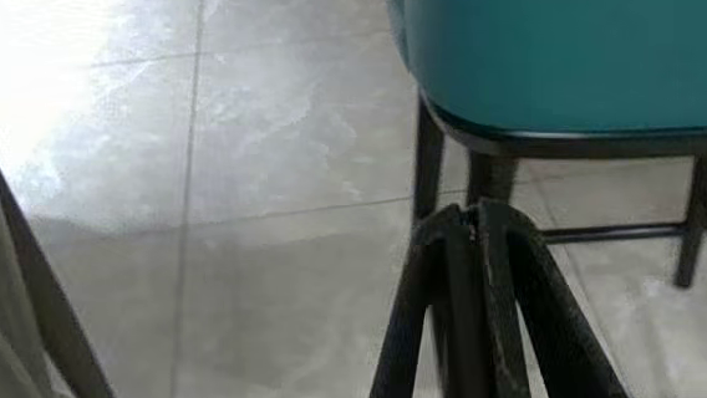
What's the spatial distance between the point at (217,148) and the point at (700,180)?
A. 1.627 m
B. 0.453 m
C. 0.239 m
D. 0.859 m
D
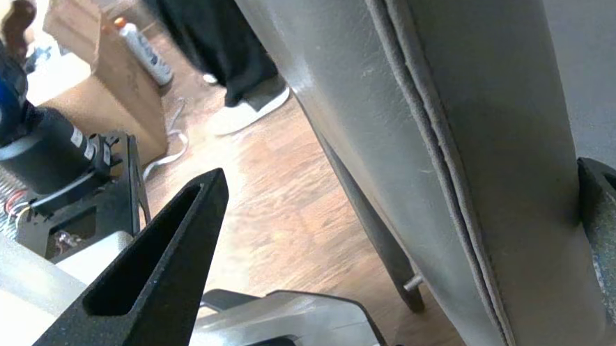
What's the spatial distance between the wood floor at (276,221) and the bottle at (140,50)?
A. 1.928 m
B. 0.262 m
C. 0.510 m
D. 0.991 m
D
